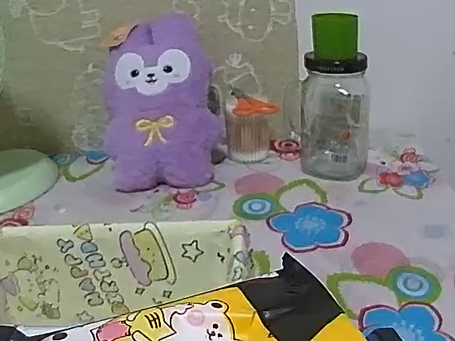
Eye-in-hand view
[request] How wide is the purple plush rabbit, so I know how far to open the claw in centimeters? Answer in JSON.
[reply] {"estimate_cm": 12.2}
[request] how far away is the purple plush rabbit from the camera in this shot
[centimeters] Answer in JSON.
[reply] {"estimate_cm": 56.2}
